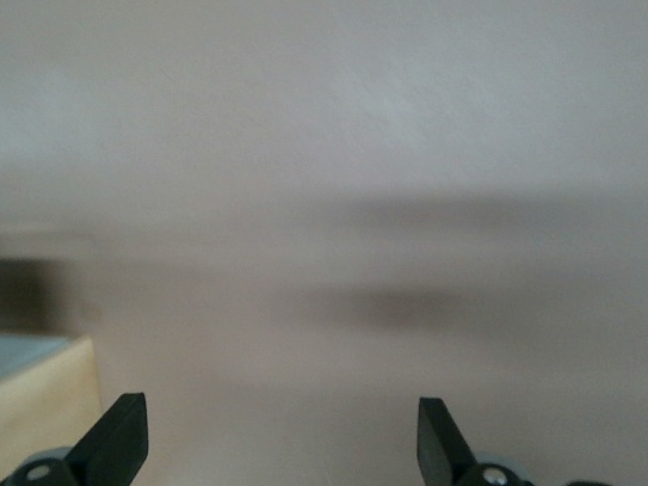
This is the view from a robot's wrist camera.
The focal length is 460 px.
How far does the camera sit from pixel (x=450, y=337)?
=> 15.9 inches
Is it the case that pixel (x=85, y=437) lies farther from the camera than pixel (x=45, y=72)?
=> no
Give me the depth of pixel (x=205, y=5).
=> 15.3 inches
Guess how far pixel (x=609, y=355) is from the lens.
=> 14.9 inches
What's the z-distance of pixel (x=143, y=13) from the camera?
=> 15.8 inches
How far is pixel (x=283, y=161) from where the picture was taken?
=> 15.9 inches
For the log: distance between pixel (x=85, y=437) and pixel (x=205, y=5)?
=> 14.7 inches
